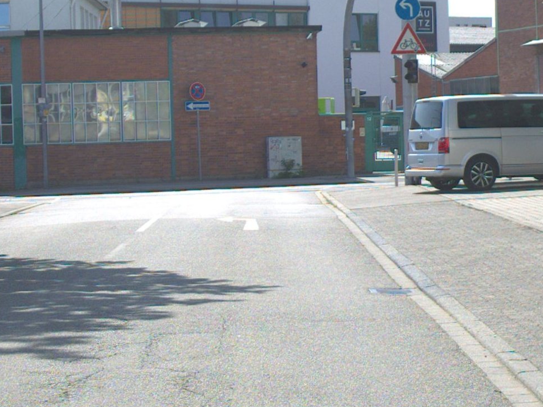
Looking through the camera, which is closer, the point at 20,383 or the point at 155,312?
the point at 20,383

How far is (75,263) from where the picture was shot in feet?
72.9

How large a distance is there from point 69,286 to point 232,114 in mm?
45399

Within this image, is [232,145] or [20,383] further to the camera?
[232,145]

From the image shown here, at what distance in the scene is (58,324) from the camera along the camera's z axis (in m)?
14.9

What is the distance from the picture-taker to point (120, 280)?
19377mm

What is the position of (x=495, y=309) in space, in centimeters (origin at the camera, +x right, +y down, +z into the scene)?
(182, 85, 1548)

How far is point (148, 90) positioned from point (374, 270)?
43290 mm

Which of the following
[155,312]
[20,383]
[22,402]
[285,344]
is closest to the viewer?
[22,402]

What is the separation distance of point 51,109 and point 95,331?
4869 cm

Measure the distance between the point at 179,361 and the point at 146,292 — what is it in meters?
5.53

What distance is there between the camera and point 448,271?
765 inches

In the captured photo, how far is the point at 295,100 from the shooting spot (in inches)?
2532

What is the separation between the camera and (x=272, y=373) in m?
11.8

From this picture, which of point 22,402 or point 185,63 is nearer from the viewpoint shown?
point 22,402

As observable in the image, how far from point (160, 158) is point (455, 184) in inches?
967

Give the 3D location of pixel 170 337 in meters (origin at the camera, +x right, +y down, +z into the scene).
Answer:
(-0.73, 0.97, 14.01)

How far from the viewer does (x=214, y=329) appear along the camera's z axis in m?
14.6

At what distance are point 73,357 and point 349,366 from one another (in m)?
1.89

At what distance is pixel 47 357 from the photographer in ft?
41.5

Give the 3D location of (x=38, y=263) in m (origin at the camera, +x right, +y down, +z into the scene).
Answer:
(-2.73, 0.69, 22.41)

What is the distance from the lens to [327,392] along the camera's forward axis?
11.0 m

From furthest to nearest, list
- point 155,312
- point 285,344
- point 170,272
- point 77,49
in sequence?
point 77,49
point 170,272
point 155,312
point 285,344
